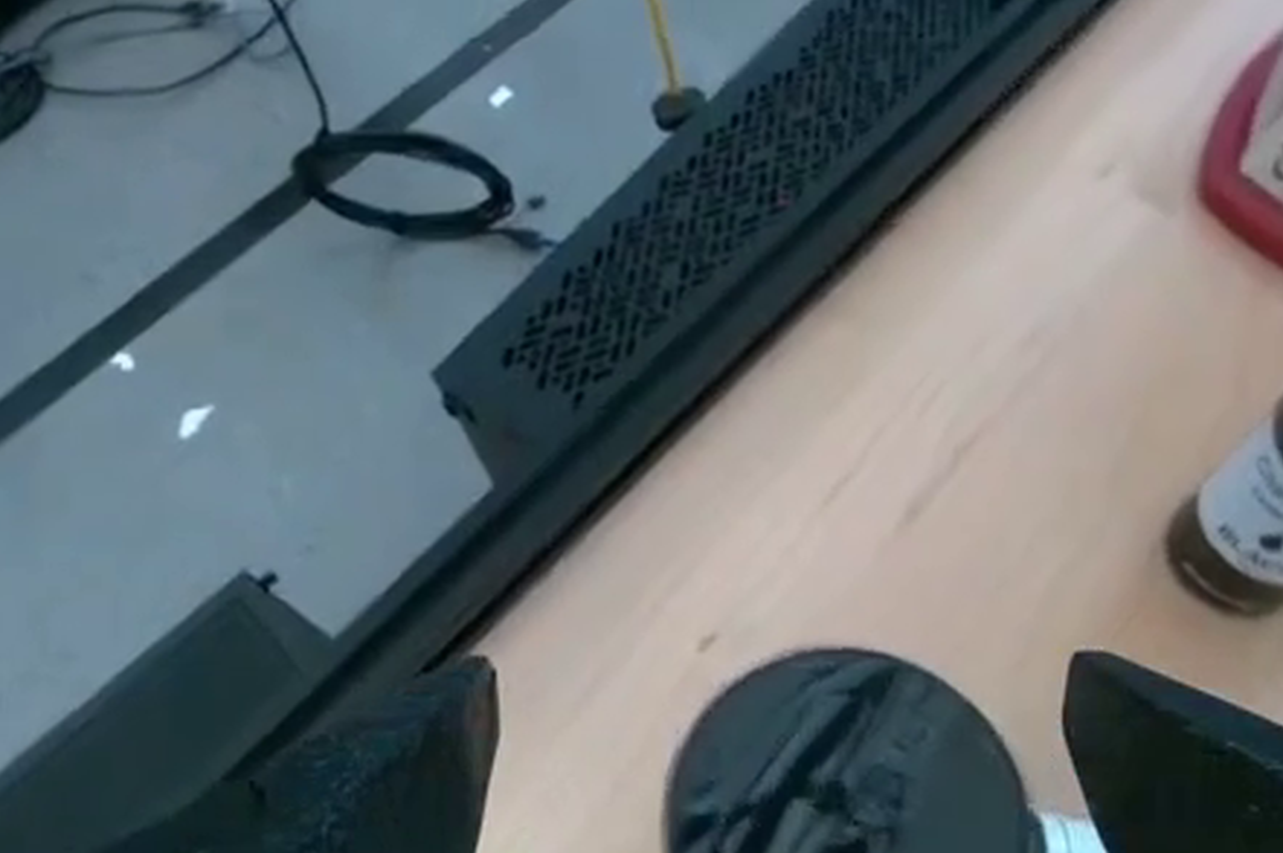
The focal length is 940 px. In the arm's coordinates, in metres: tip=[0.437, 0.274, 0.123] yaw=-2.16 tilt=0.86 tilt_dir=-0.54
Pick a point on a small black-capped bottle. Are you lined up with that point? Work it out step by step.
Small black-capped bottle: at (849, 834)
Spot straight below the gripper: (771, 717)
Error right in the picture ≈ 0.009 m
Error up in the picture ≈ -0.015 m
Picture right, in the arm's axes = (cos(yaw), sin(yaw)) = (cos(-2.16), sin(-2.16)) = (-0.556, -0.831)
Picture up, in the arm's axes = (-sin(yaw), cos(yaw)) = (0.831, -0.556)
Move = error right * picture right + error up * picture up = 0.009 * (-0.556, -0.831) + (-0.015) * (0.831, -0.556) = (-0.017, 0.001) m
New position = tip + move = (0.437, 0.274) + (-0.017, 0.001) = (0.420, 0.275) m
Length of the move = sqrt((-0.017)^2 + 0.001^2) = 0.017 m
Lined up (within 0.02 m)? 0.017 < 0.02, so yes
